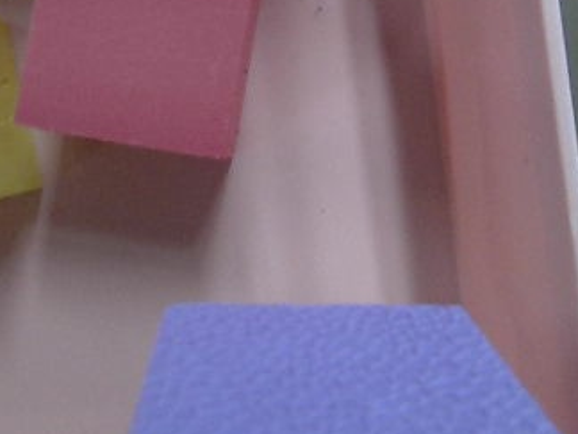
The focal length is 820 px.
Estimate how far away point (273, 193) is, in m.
0.291
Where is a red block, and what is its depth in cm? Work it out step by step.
Position in the image: (145, 9)
Edge pixels: (33, 17), (248, 53)
Span in the image = √((248 − 33)² + (53 − 17)²) = 218 px
Real span ≈ 6.2 cm
Depth = focal length × real span ÷ span in the image = 820 × 6.2 ÷ 218 = 23.3 cm
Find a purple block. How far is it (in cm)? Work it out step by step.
Position in the image: (291, 424)
Edge pixels: (134, 425), (550, 425)
Span in the image = 550 − 134 = 416 px
Real span ≈ 4.5 cm
Depth = focal length × real span ÷ span in the image = 820 × 4.5 ÷ 416 = 8.9 cm
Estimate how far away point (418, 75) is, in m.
0.291
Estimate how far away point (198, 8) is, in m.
0.233
